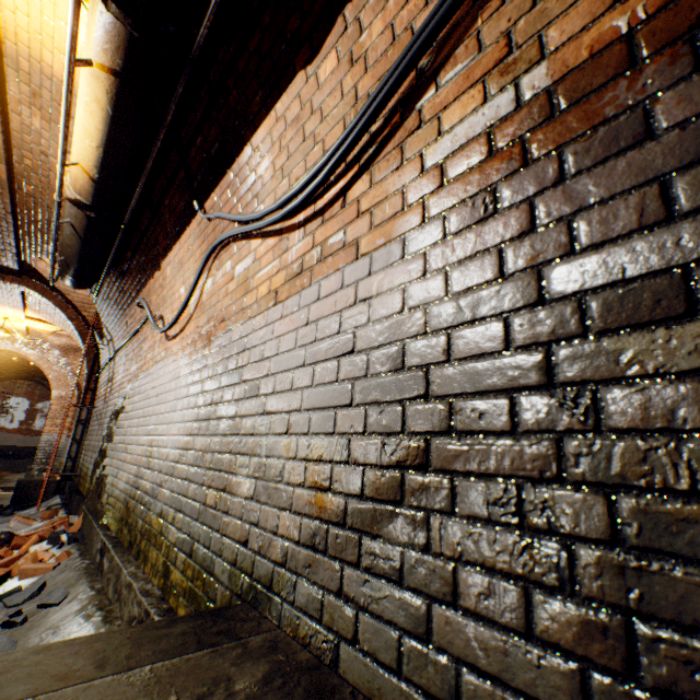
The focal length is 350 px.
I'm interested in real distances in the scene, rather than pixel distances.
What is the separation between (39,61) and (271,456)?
4257mm

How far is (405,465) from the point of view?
0.95 metres

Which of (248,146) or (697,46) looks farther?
(248,146)

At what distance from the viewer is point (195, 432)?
231 centimetres

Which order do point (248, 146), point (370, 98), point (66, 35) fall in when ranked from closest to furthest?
point (370, 98) → point (248, 146) → point (66, 35)

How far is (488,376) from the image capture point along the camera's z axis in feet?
2.72

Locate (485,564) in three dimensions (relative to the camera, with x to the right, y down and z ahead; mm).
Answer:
(285, 453, 737)

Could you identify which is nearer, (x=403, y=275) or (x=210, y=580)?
(x=403, y=275)

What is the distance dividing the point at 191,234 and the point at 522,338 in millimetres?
3145

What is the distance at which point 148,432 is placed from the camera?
3.32 meters

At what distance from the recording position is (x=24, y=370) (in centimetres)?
1930

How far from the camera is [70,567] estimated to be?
321 cm

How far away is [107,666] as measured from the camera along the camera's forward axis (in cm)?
93

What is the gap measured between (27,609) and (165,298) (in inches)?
111

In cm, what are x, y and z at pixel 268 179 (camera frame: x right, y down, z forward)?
(-49, -102, 211)

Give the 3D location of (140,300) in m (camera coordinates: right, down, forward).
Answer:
(-2.16, -0.51, 3.60)

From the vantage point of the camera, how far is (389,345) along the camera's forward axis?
3.62 feet

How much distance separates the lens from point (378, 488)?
1.00m

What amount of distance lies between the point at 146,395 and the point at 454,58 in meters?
3.92

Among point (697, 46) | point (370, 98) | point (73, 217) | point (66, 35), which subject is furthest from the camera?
point (73, 217)

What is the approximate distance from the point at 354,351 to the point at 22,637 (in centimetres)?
308

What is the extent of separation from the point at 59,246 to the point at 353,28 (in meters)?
6.64

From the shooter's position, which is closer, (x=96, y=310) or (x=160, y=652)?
(x=160, y=652)
